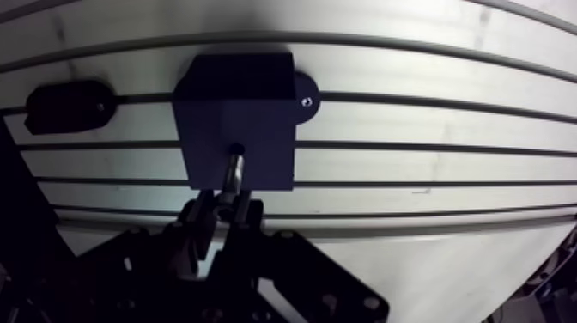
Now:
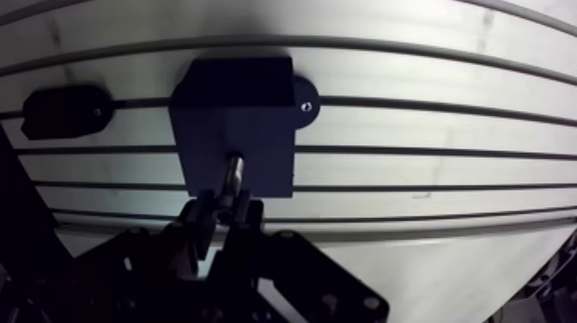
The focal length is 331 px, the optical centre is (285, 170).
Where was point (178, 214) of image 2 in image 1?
[179, 210]
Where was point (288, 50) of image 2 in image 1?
[289, 46]
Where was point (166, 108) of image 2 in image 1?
[169, 104]
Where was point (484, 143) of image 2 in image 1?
[483, 140]
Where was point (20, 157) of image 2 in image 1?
[22, 153]
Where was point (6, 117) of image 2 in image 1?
[9, 112]
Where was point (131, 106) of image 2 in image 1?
[135, 102]
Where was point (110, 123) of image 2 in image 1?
[113, 118]
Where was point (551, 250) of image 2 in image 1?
[551, 247]
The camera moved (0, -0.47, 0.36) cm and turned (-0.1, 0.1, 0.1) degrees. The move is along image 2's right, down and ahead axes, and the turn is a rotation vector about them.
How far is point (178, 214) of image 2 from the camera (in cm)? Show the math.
In image 1: (179, 210)
Lens distortion: small
With the camera's turn undone = (179, 210) rotated by (0.1, -0.1, -0.1) degrees = (178, 210)
Parallax in y = 210 - 214 = -4 px, too small to triangulate
Depth by eye ≈ 34.9 cm
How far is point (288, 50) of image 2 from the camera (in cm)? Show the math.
In image 1: (289, 46)
Lens distortion: too large to triangulate
Depth by eye ≈ 22.8 cm
